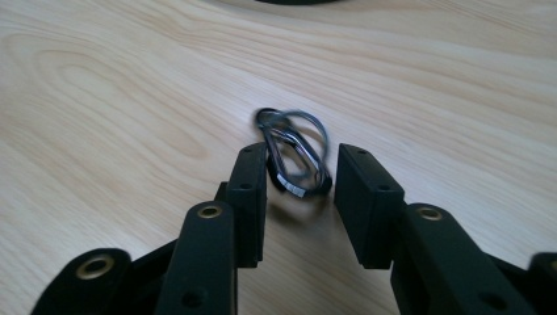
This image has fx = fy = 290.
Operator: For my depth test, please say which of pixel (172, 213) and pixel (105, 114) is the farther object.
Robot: pixel (105, 114)
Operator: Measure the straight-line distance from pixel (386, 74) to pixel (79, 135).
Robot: 15.0cm
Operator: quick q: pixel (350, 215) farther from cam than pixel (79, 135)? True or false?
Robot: false
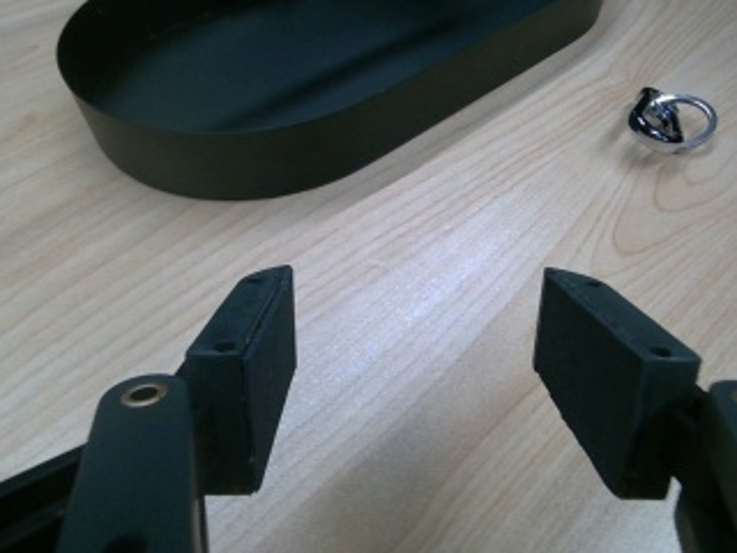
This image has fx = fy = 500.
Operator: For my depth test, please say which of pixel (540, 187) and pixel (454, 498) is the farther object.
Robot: pixel (540, 187)
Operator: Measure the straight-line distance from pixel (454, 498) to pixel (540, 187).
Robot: 12.0cm
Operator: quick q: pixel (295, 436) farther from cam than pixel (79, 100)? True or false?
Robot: false
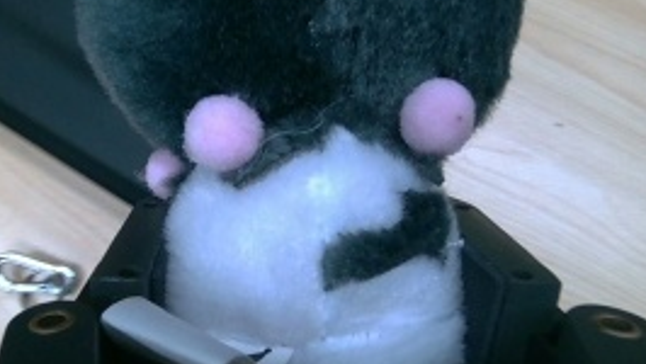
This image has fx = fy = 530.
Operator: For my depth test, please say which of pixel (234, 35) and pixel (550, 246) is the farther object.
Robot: pixel (550, 246)
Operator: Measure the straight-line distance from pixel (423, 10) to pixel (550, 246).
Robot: 25.4cm
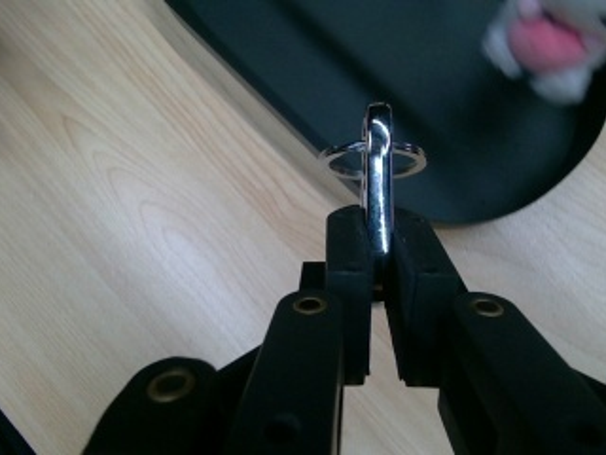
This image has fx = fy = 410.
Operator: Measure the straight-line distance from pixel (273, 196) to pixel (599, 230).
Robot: 18.1cm
